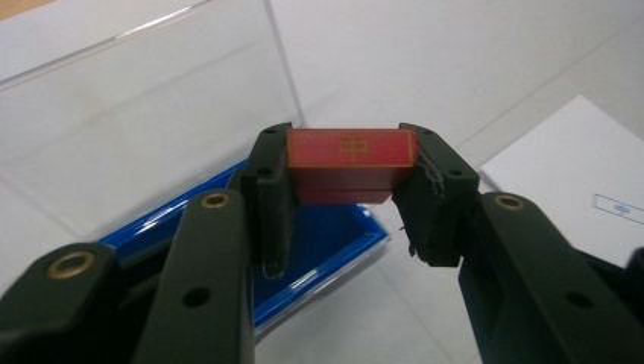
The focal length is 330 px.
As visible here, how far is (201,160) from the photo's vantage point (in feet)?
0.691

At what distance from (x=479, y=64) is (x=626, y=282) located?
0.723ft

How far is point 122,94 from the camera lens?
0.232 meters

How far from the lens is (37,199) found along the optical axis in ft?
0.647

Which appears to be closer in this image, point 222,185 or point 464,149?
point 222,185

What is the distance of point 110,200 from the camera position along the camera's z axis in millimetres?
197

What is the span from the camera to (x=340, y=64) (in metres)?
0.247

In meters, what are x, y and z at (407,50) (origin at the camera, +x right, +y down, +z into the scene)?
(0.067, -0.101, 0.253)

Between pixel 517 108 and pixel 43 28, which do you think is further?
pixel 43 28

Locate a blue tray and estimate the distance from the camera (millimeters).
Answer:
(327,251), 170 millimeters

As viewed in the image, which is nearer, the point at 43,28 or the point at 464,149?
the point at 464,149

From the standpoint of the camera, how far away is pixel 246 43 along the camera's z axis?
0.255 meters

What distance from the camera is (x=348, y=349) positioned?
0.538 feet

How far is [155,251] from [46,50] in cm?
27.4

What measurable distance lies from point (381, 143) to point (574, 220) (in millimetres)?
167

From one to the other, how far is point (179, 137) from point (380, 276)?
0.508ft

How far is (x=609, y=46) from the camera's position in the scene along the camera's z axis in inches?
10.05

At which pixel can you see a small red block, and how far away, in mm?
(350, 163), 95 mm

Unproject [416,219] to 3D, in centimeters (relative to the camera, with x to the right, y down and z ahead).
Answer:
(2.7, 1.1, 9.3)
